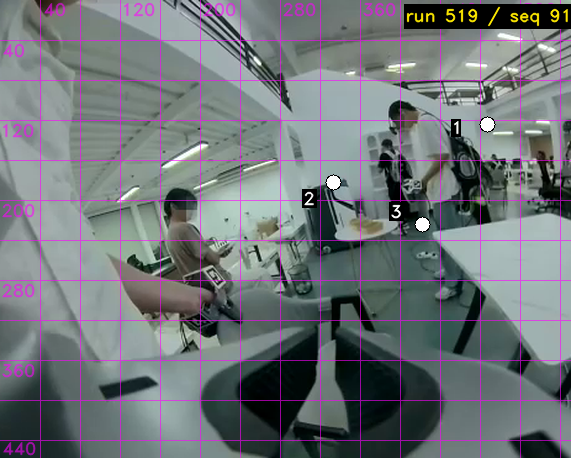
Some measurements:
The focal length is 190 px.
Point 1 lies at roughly 3.08 m from the camera.
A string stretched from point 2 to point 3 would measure 1.87 m.
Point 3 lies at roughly 2.79 m from the camera.
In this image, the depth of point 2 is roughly 2.70 m.
